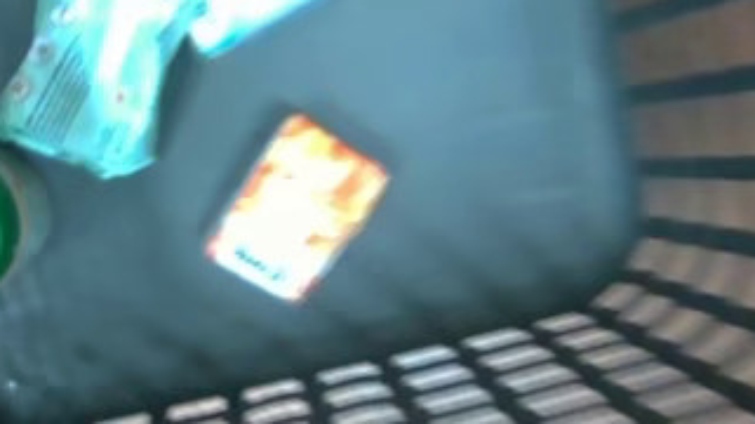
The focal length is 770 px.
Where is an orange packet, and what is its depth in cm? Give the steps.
Pixel: (311, 191)
Edges: (254, 281), (343, 142)
Span in the image = sqrt((343 - 254)^2 + (281 - 142)^2) = 165 px
True span ≈ 7.4 cm
Distance from the camera = focal length * true span / span in the image = 770 * 7.4 / 165 = 34.5 cm
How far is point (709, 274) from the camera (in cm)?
32.5
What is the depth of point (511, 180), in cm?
38.2
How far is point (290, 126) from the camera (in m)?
0.346
